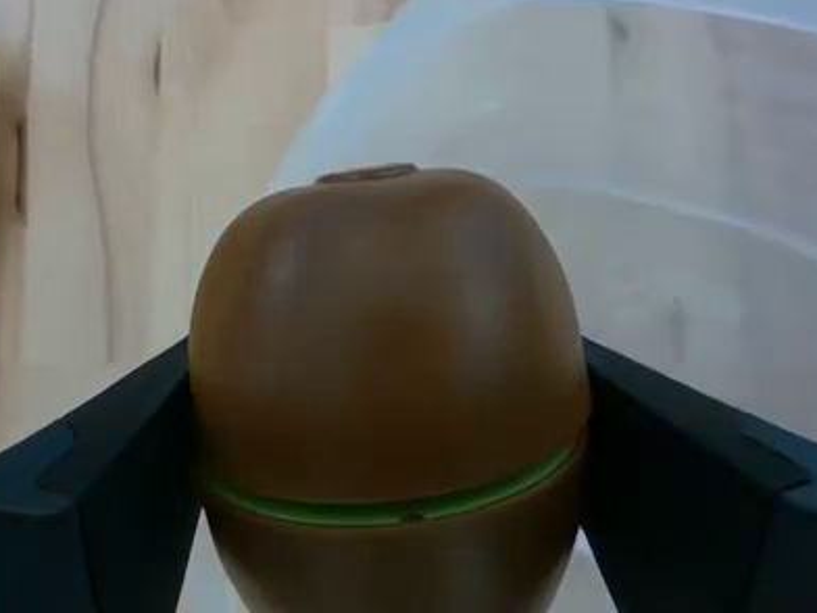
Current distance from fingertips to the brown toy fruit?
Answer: approx. 0.040 m
